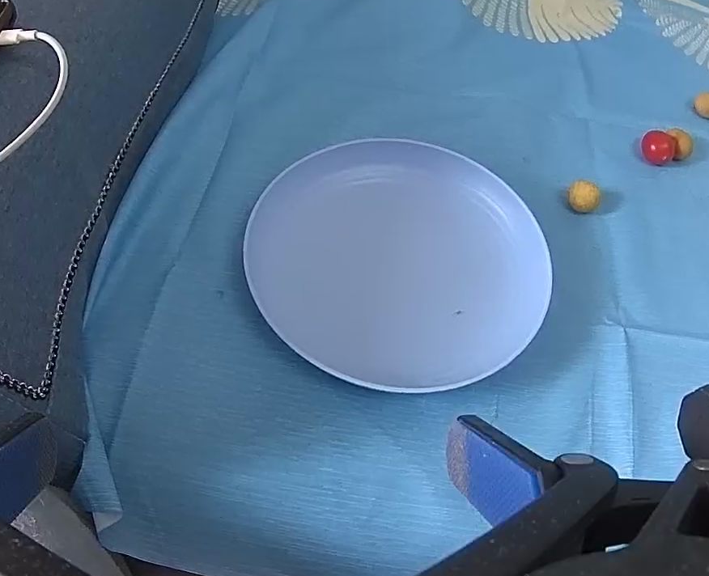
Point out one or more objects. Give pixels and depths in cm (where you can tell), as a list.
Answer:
- blue patterned cloth (435,58): 52.1 cm
- white charging cable (14,139)
- pale blue plate (398,264): 39.2 cm

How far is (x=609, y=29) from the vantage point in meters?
0.576

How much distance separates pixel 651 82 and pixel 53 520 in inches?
24.56

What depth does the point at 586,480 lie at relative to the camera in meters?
0.093

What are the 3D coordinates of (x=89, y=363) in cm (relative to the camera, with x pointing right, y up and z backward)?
(-16.3, -4.8, -34.5)

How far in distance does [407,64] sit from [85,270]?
13.03 inches

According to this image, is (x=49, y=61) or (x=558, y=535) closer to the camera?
(x=558, y=535)

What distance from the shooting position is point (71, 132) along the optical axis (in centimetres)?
32.3

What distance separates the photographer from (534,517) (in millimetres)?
82

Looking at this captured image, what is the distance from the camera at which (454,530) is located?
1.009ft

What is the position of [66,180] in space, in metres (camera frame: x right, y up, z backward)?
(-0.169, 0.064, -0.323)

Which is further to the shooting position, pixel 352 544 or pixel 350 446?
pixel 350 446

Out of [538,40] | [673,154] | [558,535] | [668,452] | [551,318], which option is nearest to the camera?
[558,535]

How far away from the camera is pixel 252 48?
50.6 cm

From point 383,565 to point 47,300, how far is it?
0.236 meters

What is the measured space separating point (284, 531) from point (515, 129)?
14.17 inches

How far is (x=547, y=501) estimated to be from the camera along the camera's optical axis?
86 millimetres

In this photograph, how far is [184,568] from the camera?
28.9cm
